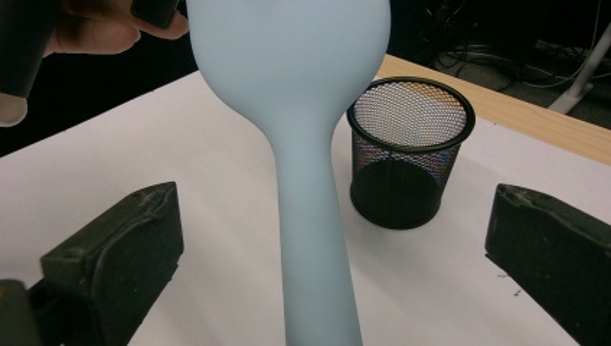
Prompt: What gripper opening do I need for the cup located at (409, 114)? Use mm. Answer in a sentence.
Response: In reality, the cup located at (409, 114) is 81 millimetres wide.

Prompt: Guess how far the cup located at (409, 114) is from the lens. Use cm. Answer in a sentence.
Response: Along the camera's viewing axis, the cup located at (409, 114) is 27 centimetres out.

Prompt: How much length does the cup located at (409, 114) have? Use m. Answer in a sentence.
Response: At full length, the cup located at (409, 114) measures close to 0.13 metres.

